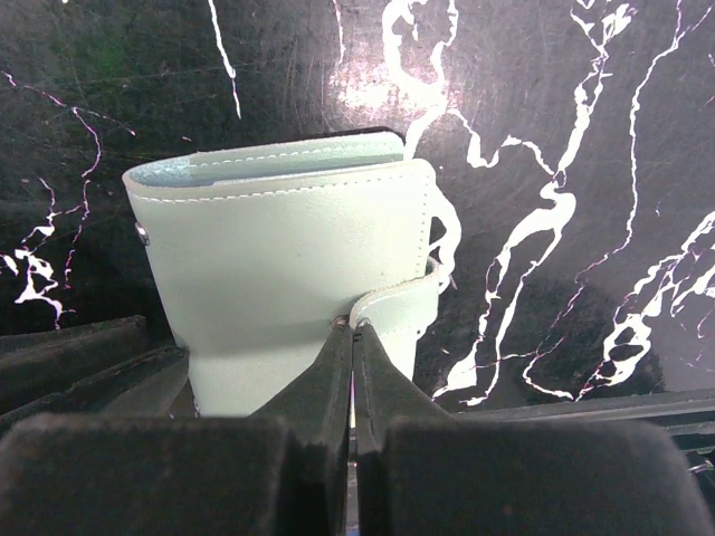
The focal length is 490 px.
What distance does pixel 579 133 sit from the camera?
0.486ft

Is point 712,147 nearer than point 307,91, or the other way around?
point 307,91

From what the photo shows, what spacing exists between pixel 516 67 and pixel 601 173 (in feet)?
0.165

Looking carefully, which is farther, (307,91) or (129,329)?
(129,329)

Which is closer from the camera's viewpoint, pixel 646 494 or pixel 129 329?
pixel 646 494

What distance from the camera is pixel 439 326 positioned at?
184 mm

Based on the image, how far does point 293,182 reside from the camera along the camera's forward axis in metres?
0.122

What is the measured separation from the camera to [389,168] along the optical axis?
12.8 centimetres

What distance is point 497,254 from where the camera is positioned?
0.169 m

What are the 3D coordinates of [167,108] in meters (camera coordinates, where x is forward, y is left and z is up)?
(0.122, 0.048, 0.040)

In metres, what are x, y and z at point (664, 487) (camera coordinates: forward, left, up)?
(0.031, -0.020, -0.014)

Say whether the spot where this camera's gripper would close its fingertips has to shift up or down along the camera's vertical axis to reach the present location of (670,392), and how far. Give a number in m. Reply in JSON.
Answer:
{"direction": "down", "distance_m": 0.042}

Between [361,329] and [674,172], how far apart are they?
0.396 feet

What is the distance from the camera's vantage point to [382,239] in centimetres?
13.9

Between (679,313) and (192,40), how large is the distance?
214mm

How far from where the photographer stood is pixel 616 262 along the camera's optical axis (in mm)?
183

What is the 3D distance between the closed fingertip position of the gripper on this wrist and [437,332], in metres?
0.049

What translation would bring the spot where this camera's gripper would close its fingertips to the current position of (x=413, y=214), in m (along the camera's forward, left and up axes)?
(-0.012, -0.017, 0.035)

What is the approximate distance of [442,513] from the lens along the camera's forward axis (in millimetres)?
30

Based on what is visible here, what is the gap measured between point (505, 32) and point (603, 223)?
0.080 metres

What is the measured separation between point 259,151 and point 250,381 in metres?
0.078

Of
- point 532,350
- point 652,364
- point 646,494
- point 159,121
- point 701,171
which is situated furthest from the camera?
point 652,364

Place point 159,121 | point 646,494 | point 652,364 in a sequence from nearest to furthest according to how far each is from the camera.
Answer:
point 646,494, point 159,121, point 652,364

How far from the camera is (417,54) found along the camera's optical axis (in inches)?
4.97

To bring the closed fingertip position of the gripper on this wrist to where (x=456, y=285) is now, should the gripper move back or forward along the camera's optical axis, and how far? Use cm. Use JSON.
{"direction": "forward", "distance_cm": 2.5}

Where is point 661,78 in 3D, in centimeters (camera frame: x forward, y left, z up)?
(14.3, -9.1, 5.6)

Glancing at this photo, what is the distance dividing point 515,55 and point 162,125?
95mm
